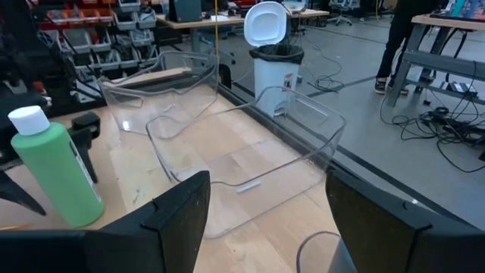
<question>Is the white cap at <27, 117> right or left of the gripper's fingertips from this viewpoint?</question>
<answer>Left</answer>
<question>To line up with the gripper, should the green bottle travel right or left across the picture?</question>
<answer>Right</answer>
